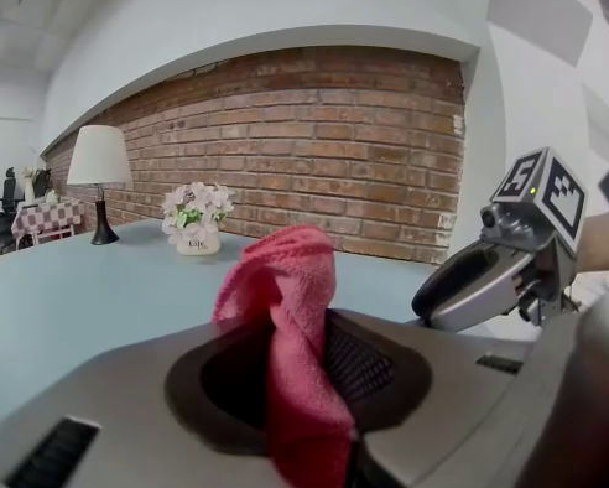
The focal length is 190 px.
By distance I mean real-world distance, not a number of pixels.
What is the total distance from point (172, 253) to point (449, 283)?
572 mm

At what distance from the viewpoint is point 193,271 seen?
0.373 metres

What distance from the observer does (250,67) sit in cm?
46.9

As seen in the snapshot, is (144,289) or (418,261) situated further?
(418,261)

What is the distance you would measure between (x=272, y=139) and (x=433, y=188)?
1.728 feet

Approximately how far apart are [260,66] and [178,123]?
16.28 inches

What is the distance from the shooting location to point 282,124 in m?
0.520

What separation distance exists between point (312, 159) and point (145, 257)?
0.552 metres

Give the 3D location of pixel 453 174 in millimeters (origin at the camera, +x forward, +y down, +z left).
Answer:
(468, -198, -459)

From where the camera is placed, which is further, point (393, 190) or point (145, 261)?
point (393, 190)

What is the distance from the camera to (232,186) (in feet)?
2.006

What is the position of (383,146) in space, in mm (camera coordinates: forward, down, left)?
(489, -280, -238)

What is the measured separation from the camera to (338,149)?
1.690ft

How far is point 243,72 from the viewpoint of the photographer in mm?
478

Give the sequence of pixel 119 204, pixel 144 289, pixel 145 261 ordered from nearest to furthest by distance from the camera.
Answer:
pixel 144 289, pixel 145 261, pixel 119 204

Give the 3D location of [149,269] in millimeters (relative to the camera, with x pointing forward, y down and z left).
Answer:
(339, 67, 346)

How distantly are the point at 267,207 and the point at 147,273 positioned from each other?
0.405 m

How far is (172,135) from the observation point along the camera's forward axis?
0.596 meters

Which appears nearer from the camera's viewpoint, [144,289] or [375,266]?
[144,289]

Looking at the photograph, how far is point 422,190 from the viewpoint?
0.501 m

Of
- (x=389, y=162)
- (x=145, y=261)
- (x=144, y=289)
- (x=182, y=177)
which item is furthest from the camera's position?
(x=182, y=177)

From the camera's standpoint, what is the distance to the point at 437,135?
445 mm

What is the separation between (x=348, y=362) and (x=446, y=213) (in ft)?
2.008
